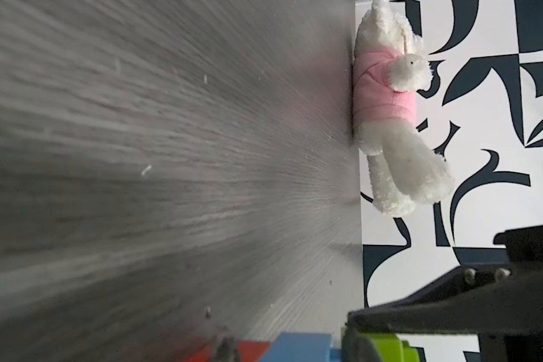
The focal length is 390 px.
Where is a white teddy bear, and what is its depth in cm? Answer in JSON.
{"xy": [409, 172], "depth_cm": 48.5}
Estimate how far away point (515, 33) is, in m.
0.694
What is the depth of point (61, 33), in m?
0.071
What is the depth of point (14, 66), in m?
0.062
